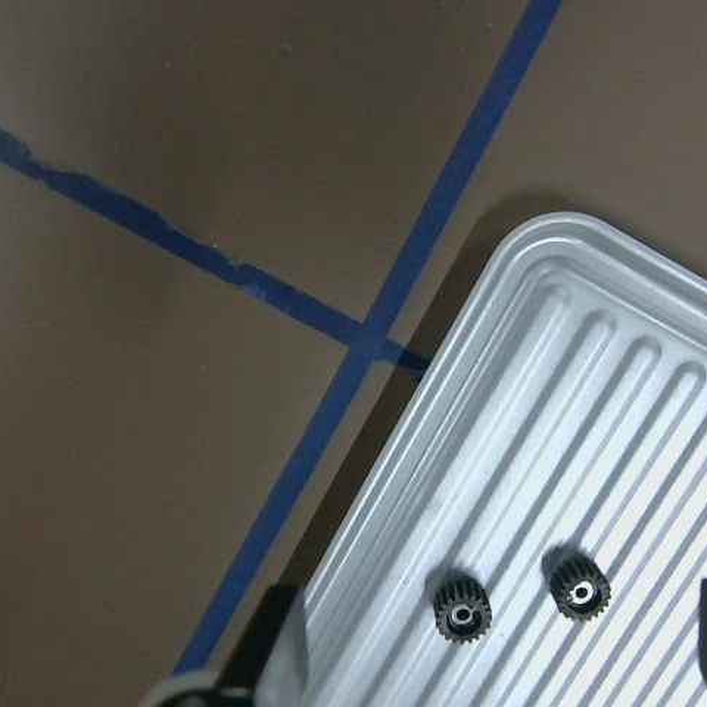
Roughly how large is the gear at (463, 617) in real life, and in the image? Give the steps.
Real size ≈ 2.2 cm
Opposite edges: (451, 580), (471, 639)
Size in pixels = √((471 − 451)² + (639 − 580)²) = 62 px
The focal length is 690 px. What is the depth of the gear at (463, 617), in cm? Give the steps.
Distance from the camera = focal length × real size ÷ size in pixels = 690 × 2.2 ÷ 62 = 24.5 cm
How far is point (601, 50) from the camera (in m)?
0.236
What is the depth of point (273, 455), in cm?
25.4
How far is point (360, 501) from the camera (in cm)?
25.8
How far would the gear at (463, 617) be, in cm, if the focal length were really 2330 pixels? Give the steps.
Distance from the camera = focal length × real size ÷ size in pixels = 2330 × 2.2 ÷ 62 = 82.7 cm
